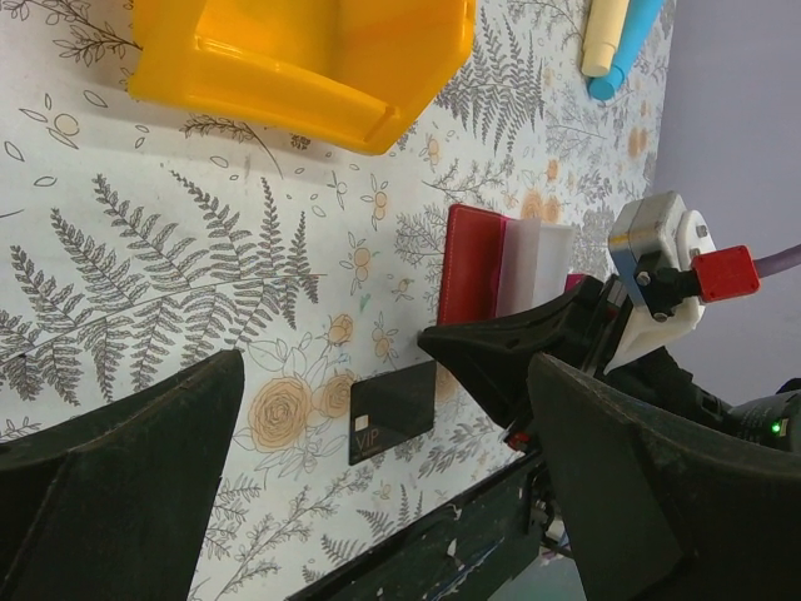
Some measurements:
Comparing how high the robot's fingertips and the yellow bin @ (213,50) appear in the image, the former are lower.
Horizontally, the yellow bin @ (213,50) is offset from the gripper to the left.
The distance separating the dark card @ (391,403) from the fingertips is 18.2 cm.
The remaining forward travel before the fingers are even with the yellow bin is 8.3 cm.
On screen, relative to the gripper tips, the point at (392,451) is lower.
